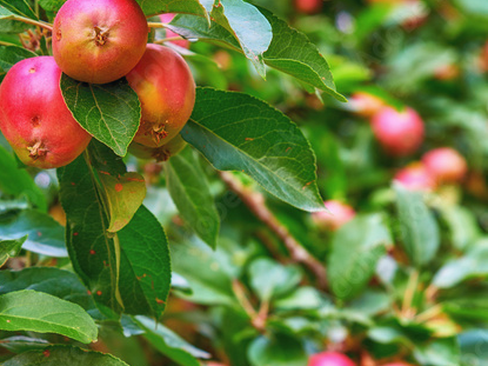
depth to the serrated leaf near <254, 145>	54.3 cm
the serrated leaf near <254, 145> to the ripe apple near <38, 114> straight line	9.9 cm
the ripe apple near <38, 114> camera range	50.4 cm
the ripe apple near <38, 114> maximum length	4.5 cm
